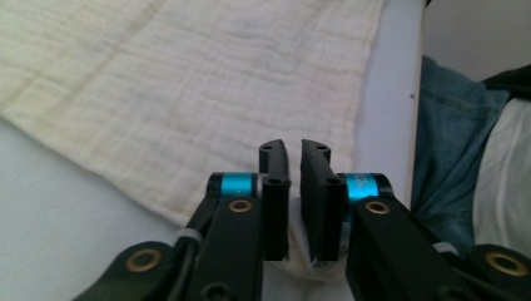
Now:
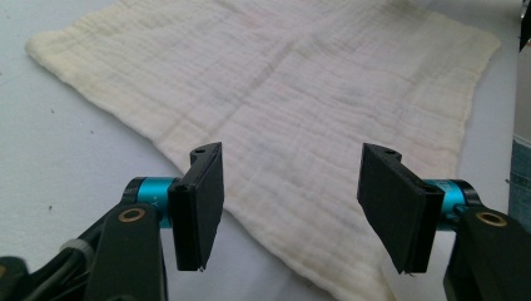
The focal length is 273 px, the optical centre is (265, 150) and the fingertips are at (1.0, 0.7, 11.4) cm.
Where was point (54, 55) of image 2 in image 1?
out of view
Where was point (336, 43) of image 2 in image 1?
out of view
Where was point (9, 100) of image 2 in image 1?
out of view
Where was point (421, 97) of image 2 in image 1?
[325, 22]
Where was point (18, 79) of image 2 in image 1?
out of view
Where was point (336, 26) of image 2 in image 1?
out of view
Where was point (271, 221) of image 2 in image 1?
[150, 176]
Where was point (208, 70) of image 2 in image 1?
[72, 18]
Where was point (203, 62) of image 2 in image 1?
[66, 9]
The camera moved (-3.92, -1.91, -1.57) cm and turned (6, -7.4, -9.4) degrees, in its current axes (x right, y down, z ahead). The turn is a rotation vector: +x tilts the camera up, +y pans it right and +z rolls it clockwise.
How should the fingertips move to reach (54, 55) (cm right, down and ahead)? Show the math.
In image 1: out of view, so can't triangulate
Depth ≈ 19.6 cm
Right of the camera ≈ -15.4 cm
Down from the camera ≈ -6.9 cm
From the fingertips = (right, down, depth) − fingertips = (-15.4, -6.9, 19.6) − (1.0, 0.7, 11.4) = (-16.4, -7.6, 8.2) cm
Between the fingers? no
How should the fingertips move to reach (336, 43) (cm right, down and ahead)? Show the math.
In image 1: out of view, so can't triangulate
Depth ≈ 23.7 cm
Right of the camera = (x − centre x) × depth / focal length = (336 − 265) × 23.7 / 273 = 6.2 cm
Down from the camera = (y − centre y) × depth / focal length = (43 − 150) × 23.7 / 273 = -9.3 cm
From the fingertips = (right, down, depth) − fingertips = (6.2, -9.3, 23.7) − (1.0, 0.7, 11.4) = (5.2, -10.0, 12.3) cm
Between the fingers? no
